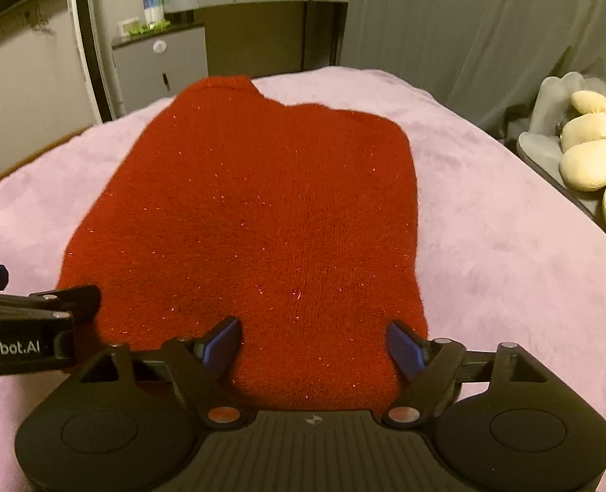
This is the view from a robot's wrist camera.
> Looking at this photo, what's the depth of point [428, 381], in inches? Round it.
3 inches.
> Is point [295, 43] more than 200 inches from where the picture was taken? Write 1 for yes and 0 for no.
0
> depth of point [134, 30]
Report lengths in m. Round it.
1.00 meters.
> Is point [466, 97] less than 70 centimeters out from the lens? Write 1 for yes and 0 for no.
0
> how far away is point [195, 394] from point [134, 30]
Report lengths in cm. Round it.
160 centimeters.
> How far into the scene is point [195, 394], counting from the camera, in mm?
65 millimeters.
